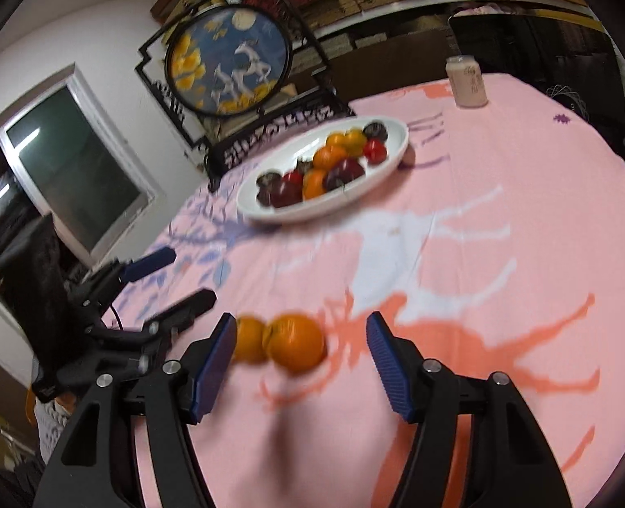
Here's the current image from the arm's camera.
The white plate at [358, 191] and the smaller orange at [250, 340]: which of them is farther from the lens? white plate
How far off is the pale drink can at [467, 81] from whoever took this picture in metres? 0.284
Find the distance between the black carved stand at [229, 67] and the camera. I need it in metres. 0.441
